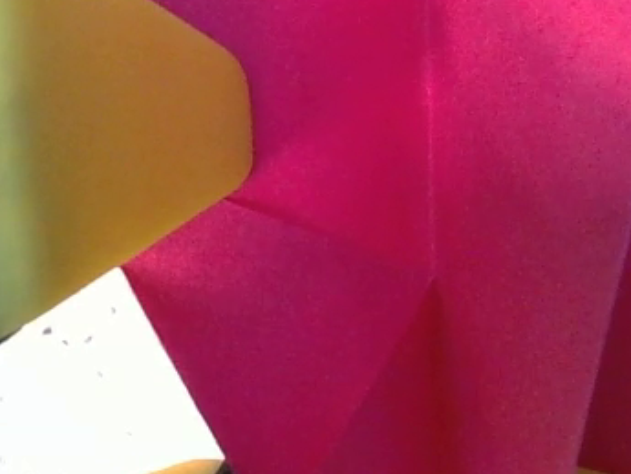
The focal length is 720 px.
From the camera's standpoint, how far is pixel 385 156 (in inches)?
3.41

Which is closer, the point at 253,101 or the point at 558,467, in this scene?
the point at 558,467

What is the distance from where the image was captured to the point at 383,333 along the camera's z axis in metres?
0.088

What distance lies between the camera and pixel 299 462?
0.297 feet

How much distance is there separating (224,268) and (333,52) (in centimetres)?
3.0

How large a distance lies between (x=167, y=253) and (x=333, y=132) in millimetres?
26

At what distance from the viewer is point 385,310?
8.8 centimetres

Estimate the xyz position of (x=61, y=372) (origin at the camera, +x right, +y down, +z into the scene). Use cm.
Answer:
(-4.8, 2.6, 14.0)

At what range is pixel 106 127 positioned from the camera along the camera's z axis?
63 millimetres

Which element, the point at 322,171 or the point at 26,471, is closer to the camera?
the point at 322,171

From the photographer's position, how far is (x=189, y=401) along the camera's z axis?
131 millimetres

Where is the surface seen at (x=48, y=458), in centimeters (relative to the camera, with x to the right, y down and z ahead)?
(-5.3, 4.4, 14.5)

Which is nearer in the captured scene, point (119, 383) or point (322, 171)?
point (322, 171)

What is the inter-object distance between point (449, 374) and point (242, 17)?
0.167 feet

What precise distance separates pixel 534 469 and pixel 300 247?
0.037 m

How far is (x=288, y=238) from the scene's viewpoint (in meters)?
0.089

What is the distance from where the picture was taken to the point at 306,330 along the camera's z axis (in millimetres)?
89

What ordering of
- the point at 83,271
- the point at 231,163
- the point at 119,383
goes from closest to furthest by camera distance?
the point at 83,271, the point at 231,163, the point at 119,383

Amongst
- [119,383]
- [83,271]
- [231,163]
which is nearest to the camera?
[83,271]

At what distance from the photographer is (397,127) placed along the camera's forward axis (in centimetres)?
8.6

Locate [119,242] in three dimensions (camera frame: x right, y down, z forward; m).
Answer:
(-0.018, 0.000, 0.066)

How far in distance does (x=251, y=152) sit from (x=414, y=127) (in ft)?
0.066
